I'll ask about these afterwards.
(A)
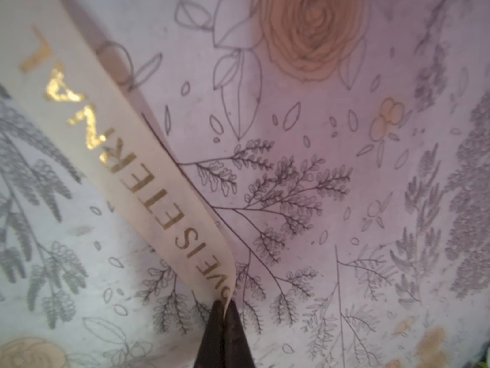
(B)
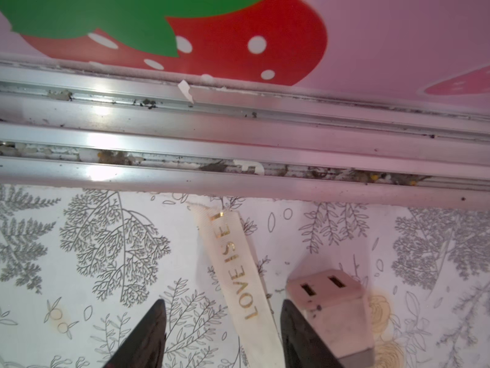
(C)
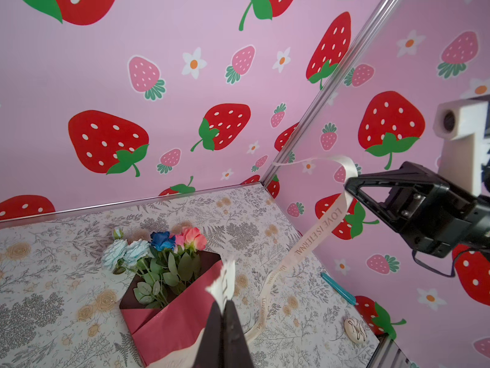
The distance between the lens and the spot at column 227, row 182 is 912 mm.
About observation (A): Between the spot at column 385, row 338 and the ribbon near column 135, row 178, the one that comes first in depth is the ribbon near column 135, row 178.
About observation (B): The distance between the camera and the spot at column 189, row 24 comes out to 92 mm.
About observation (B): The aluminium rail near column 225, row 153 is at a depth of 135 mm.
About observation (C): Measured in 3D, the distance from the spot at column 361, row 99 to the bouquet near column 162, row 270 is 813 mm.
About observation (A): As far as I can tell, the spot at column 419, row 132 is 104 mm from the camera.
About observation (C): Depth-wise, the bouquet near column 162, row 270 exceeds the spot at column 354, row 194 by 232 mm.
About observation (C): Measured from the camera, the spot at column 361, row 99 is 760 mm away.
